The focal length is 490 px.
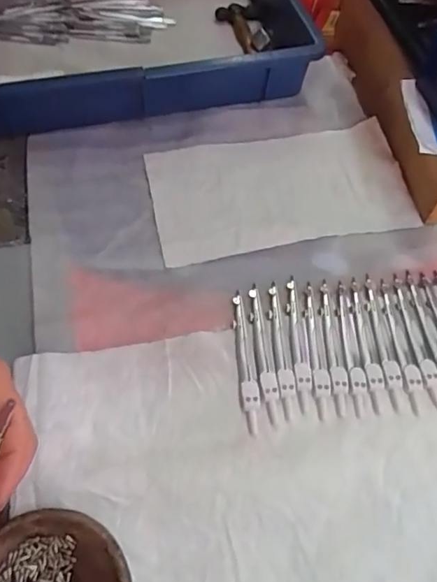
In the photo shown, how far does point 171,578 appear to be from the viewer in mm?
355

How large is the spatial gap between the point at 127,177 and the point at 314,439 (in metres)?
0.33

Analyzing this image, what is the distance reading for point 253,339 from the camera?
0.45 meters

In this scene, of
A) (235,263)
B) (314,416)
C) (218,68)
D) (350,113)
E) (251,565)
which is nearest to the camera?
(251,565)

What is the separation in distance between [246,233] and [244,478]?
0.23 metres

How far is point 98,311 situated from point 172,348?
7.7 cm

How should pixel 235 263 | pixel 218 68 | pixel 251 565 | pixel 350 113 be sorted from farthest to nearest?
pixel 350 113 > pixel 218 68 > pixel 235 263 > pixel 251 565

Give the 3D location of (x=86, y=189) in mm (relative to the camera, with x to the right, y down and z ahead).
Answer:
(-143, -110, 524)

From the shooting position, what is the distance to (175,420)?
0.40 m

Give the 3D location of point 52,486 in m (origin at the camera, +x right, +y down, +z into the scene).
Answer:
(-0.122, 0.143, 0.372)

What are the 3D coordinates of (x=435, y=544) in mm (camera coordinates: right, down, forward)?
(160, 186, 371)

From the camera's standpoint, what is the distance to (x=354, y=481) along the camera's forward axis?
0.39 metres

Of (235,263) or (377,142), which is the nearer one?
(235,263)

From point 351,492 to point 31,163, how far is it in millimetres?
450

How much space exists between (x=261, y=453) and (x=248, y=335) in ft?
0.34

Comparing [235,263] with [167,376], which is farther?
[235,263]

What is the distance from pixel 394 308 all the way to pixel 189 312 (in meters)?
0.19

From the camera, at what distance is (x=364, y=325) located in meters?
0.46

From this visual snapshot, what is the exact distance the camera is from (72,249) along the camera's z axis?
0.48 m

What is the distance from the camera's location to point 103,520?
366mm

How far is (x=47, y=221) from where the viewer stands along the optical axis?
497mm

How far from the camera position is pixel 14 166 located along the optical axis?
0.54 m

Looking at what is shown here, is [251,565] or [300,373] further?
[300,373]
